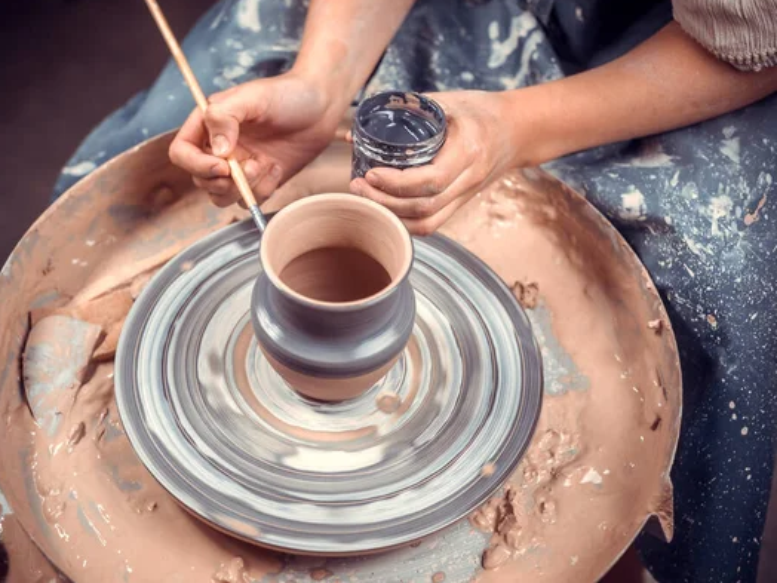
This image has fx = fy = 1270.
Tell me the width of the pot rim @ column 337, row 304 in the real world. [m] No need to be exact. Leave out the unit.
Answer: 0.10
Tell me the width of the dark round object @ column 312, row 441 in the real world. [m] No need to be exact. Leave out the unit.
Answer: 0.30
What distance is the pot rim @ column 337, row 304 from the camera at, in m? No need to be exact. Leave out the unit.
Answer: 0.82
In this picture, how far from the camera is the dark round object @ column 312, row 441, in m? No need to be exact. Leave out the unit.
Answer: 0.90
